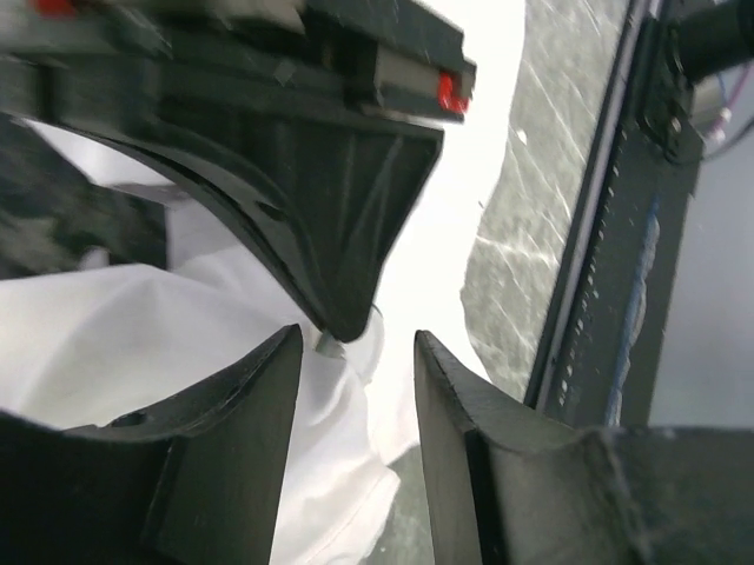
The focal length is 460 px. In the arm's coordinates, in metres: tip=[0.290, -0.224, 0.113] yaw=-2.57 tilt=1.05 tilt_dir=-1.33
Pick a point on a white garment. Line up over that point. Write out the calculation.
White garment: at (103, 341)
Spot straight below the gripper: (342, 338)
Gap right in the image ≈ -0.073 m
Gap up in the image ≈ -0.003 m
Image right, in the arm's axes = (cos(yaw), sin(yaw)) = (cos(-2.57), sin(-2.57)) = (-0.841, -0.541)
Image up, in the arm's axes = (-sin(yaw), cos(yaw)) = (0.541, -0.841)
Move = gap right × image right + gap up × image up = -0.073 × (-0.841, -0.541) + (-0.003) × (0.541, -0.841) = (0.060, 0.042) m
New position = tip + move = (0.290, -0.224) + (0.060, 0.042) = (0.350, -0.182) m
Distance to move = √(0.060² + 0.042²) = 0.073 m
Lined up to begin with (within 0.02 m)? 0.073 ≥ 0.02, so no
